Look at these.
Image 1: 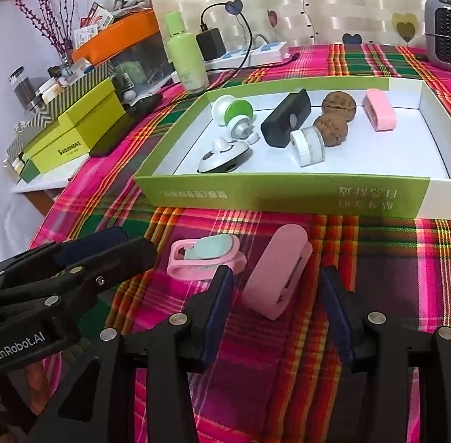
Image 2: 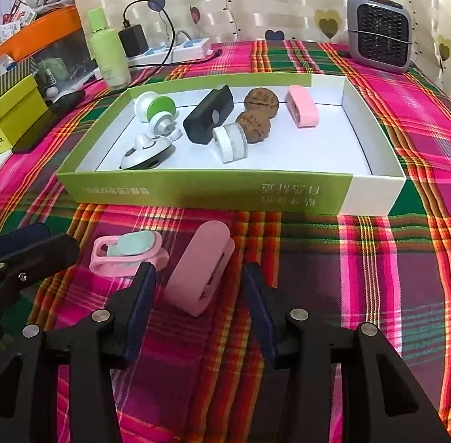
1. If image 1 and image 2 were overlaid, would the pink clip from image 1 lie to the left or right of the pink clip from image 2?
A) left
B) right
B
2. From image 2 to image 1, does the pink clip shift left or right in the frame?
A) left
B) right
B
